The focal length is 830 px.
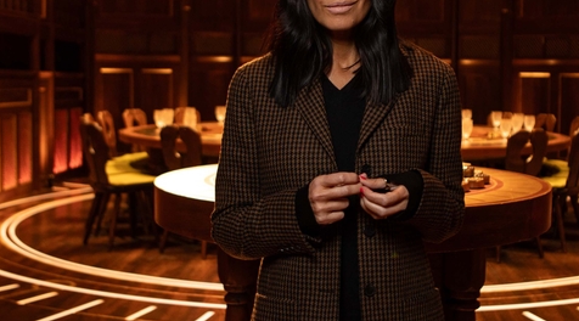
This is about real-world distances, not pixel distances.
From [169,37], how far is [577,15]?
4.88 metres

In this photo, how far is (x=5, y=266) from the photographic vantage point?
524cm

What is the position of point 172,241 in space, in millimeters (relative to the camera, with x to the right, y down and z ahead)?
(-856, 591, 6182)

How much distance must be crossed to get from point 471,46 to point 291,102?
30.2ft

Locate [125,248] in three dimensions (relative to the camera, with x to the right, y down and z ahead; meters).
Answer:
(-1.13, 0.61, 5.88)

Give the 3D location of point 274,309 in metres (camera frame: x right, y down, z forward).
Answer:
(-0.02, 0.25, 1.42)

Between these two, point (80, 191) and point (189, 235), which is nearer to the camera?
point (189, 235)

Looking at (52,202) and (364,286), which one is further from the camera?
(52,202)

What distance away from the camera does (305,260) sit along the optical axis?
1.39m

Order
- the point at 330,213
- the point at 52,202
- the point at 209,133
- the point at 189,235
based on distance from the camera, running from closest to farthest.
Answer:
the point at 330,213, the point at 189,235, the point at 209,133, the point at 52,202

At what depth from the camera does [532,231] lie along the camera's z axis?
227 centimetres

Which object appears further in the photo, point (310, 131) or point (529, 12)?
point (529, 12)

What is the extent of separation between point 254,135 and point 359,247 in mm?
264

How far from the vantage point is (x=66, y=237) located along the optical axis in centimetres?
622

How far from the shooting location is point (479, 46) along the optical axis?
33.5 feet

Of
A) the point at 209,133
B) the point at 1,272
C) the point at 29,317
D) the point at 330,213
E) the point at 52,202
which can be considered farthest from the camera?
the point at 52,202

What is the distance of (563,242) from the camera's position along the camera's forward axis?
574 cm

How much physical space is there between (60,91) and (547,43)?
566 centimetres

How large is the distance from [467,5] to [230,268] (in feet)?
27.7

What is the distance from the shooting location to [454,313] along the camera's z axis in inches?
91.2

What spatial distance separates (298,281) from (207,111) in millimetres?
9138

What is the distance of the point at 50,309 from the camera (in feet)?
14.0

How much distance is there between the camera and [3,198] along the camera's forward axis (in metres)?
7.85
